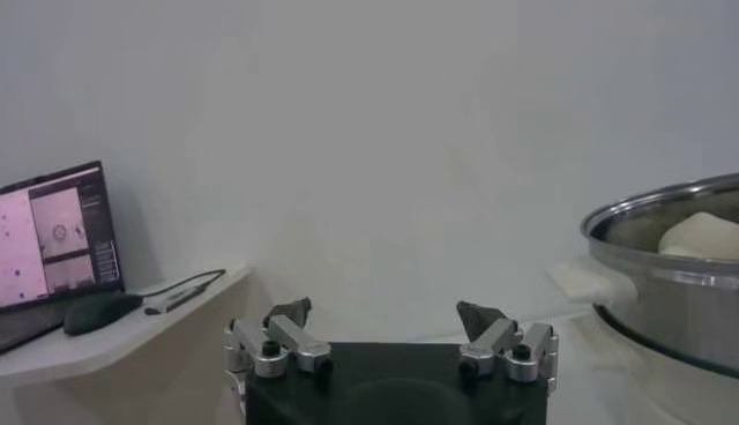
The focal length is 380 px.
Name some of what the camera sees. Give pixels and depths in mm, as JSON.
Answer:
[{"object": "steamer wall", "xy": [670, 300], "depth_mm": 250}]

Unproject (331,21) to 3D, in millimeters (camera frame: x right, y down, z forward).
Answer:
(-68, -334, 656)

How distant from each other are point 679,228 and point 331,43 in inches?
22.30

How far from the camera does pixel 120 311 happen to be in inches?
21.32

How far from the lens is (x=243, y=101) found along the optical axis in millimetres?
703

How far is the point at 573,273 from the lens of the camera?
320 millimetres

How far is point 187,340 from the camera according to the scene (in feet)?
2.612

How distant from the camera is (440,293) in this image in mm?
689

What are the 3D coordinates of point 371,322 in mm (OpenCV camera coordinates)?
(0, 206, 720)

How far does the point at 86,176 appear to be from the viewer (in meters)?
0.702

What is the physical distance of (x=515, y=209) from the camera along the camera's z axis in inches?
25.47

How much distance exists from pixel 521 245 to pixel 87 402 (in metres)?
1.021

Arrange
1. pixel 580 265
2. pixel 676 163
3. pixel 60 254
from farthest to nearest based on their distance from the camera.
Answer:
pixel 60 254, pixel 676 163, pixel 580 265

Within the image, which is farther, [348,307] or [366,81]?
[348,307]

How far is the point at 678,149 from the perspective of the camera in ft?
1.927

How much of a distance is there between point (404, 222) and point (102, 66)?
0.671 meters

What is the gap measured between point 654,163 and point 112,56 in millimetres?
994

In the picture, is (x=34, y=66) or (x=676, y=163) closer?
(x=676, y=163)
